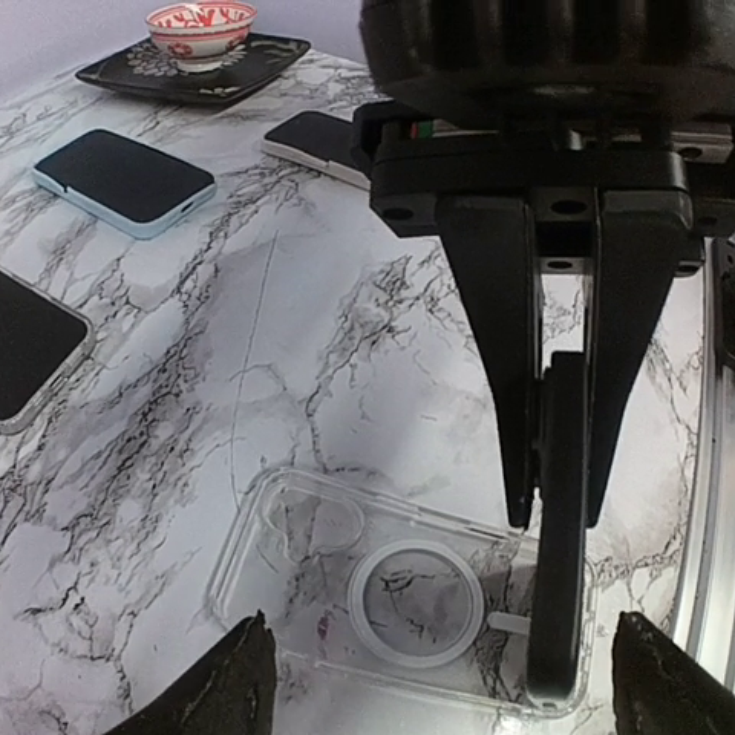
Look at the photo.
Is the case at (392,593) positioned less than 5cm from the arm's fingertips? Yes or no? no
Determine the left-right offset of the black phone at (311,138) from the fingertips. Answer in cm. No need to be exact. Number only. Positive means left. +10
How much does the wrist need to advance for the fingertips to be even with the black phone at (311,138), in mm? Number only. 350
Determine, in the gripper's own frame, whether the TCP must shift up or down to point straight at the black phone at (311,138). up
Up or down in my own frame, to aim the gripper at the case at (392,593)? down
